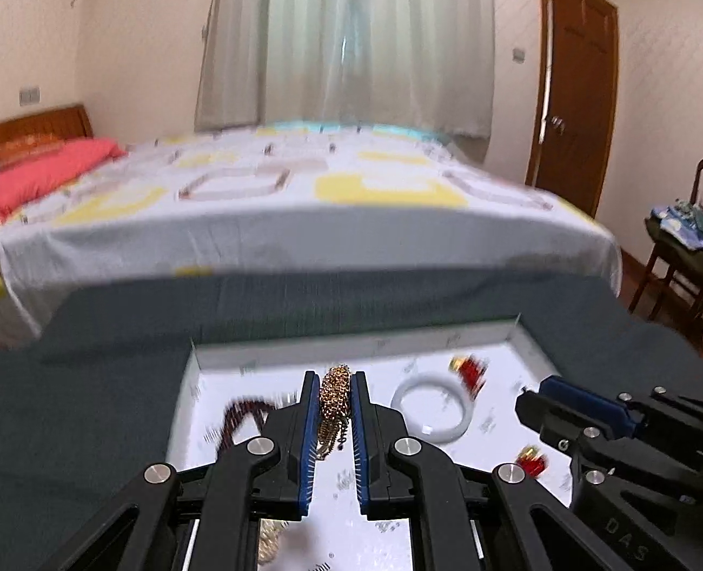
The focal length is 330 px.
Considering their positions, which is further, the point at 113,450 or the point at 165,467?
the point at 113,450

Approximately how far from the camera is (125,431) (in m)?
0.21

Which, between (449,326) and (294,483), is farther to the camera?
(449,326)

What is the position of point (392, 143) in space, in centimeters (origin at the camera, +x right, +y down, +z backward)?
(17.2, -57.8, -126.6)

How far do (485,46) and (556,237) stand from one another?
1660mm

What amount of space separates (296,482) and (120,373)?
0.30m

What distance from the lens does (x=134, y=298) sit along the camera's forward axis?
15.71 inches

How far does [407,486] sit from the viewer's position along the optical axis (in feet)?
0.21

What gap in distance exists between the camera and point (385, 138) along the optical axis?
55.45 inches

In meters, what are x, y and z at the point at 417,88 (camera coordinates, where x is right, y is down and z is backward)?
(0.365, -1.067, -1.561)

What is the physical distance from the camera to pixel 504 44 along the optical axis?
58.30 inches

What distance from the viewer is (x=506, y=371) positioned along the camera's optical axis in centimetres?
29.8

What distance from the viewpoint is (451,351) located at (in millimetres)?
322

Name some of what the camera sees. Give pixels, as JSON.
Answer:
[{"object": "gold chain", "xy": [332, 403]}]

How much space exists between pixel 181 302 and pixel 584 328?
550 millimetres

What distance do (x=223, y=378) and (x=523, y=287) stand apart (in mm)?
437

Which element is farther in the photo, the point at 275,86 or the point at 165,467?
the point at 275,86

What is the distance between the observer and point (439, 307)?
41.6cm
